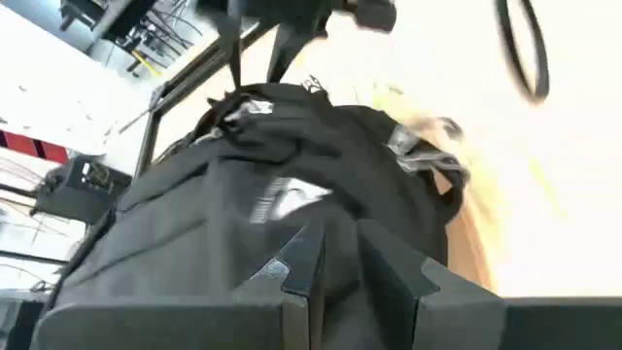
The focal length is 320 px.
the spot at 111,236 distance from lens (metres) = 0.316
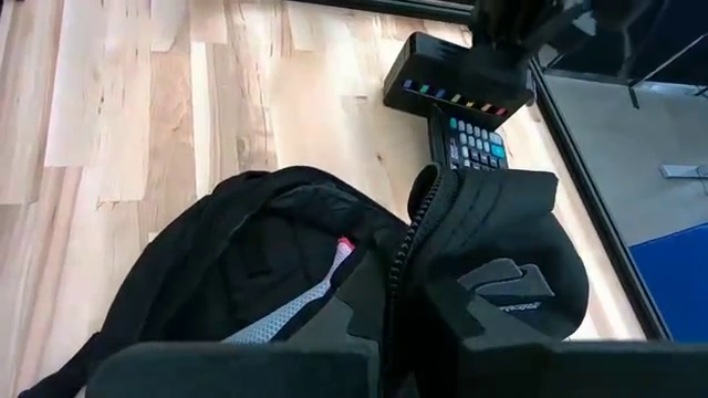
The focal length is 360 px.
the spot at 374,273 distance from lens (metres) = 0.087
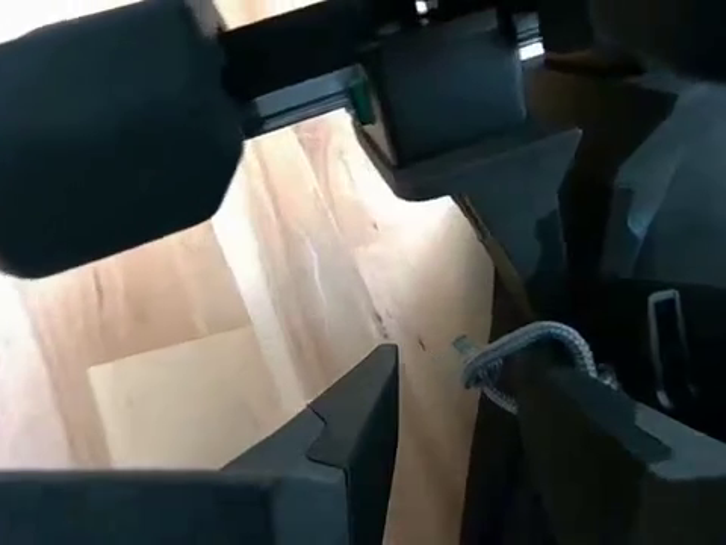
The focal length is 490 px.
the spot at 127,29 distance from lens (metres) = 0.065
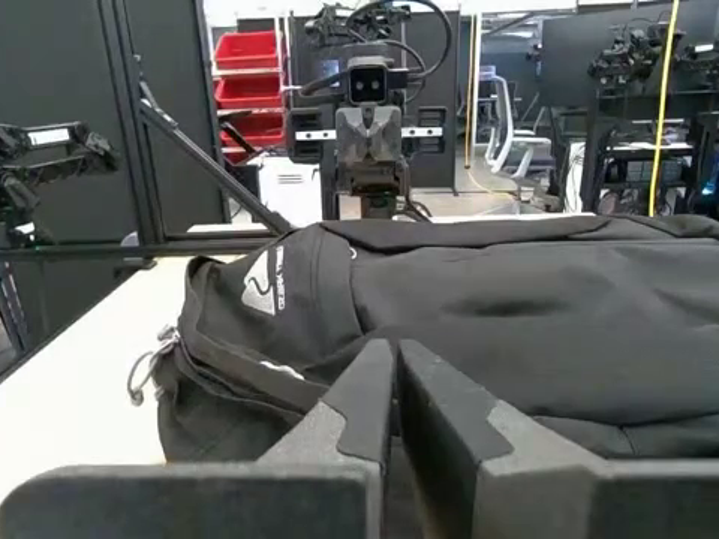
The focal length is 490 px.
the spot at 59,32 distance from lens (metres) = 1.019
